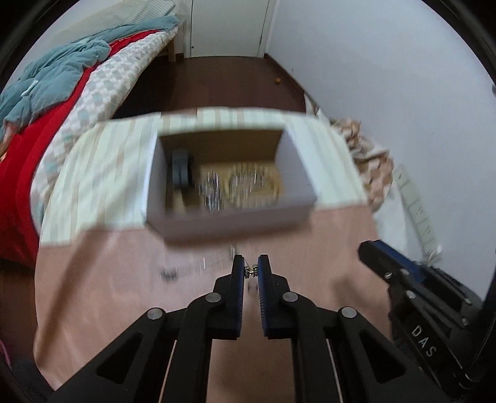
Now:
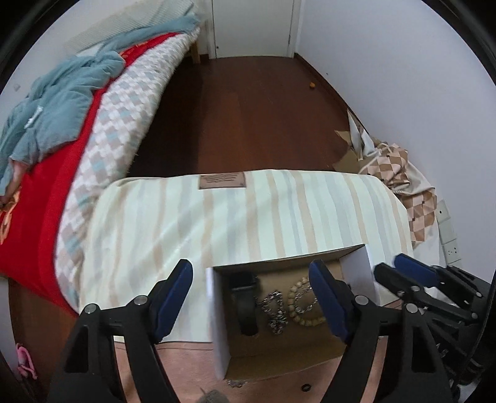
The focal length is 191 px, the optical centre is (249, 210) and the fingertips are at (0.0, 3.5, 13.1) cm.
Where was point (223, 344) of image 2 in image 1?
[160, 204]
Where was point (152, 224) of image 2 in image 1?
[120, 142]
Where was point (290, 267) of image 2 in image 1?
[228, 159]
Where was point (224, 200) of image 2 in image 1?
[179, 122]
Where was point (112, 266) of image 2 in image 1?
[80, 175]
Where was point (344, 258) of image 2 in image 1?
[276, 154]
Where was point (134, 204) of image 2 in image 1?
[108, 133]
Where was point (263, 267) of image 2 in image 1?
[204, 151]
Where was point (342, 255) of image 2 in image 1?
[273, 150]
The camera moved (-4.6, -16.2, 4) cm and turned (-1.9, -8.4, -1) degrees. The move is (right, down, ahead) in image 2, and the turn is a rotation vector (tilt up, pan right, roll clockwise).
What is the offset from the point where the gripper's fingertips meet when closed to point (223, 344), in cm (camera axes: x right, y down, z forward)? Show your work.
Match in image 1: (160, 204)
Lens distortion: too large to triangulate
Depth by eye ≈ 16.7 cm
Right of the camera ≈ -2.8 cm
Down from the camera ≈ 14.5 cm
From the fingertips = (right, down, depth) - fingertips = (-2.8, 14.5, 16.7) - (0.0, 3.5, 13.1) = (-2.8, 11.0, 3.6) cm
Between the fingers? no
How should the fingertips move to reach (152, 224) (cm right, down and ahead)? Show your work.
Match in image 1: (120, 142)
Lens distortion: too large to triangulate
Depth by eye ≈ 26.4 cm
Right of the camera ≈ -14.7 cm
Down from the camera ≈ 2.2 cm
From the fingertips = (right, down, depth) - fingertips = (-14.7, 2.2, 26.4) - (0.0, 3.5, 13.1) = (-14.7, -1.3, 13.3) cm
Between the fingers? no
